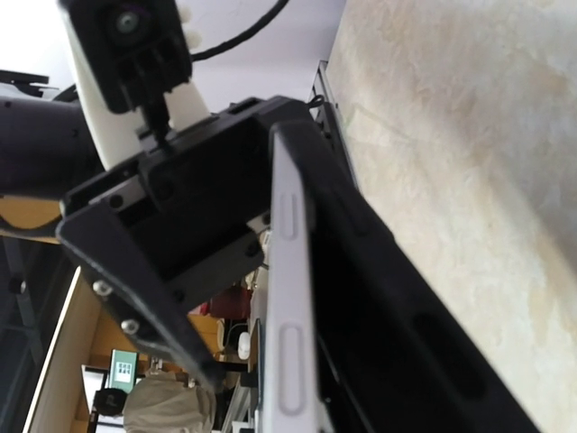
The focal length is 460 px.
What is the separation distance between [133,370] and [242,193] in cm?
368.0

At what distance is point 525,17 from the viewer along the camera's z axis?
210 mm

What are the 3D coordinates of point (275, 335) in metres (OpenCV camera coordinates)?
(-0.001, 0.019, 0.072)

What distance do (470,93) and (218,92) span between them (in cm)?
53.1

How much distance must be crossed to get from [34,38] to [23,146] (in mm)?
537

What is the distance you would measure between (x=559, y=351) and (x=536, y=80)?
12.4 centimetres

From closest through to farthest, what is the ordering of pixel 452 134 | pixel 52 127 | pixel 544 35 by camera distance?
1. pixel 544 35
2. pixel 52 127
3. pixel 452 134

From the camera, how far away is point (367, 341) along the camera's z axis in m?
0.09

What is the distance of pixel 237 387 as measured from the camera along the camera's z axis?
822 millimetres

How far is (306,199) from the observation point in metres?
0.11

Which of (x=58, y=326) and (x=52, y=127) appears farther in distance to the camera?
(x=58, y=326)

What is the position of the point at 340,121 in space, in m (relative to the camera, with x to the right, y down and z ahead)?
(0.066, -0.111, 0.529)

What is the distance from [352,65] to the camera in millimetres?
508

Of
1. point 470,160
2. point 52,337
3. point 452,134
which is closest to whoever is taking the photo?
point 470,160

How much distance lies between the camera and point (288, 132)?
0.13 meters

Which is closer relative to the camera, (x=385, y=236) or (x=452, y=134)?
(x=385, y=236)

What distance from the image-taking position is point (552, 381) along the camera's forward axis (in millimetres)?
164

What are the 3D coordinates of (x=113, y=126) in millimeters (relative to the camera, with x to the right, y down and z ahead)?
(-84, -44, 215)

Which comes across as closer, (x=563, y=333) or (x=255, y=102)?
(x=563, y=333)

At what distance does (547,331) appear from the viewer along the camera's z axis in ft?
0.56

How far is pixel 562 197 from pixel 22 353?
5894 millimetres

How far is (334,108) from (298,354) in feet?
1.70

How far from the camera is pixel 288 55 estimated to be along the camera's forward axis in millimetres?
671
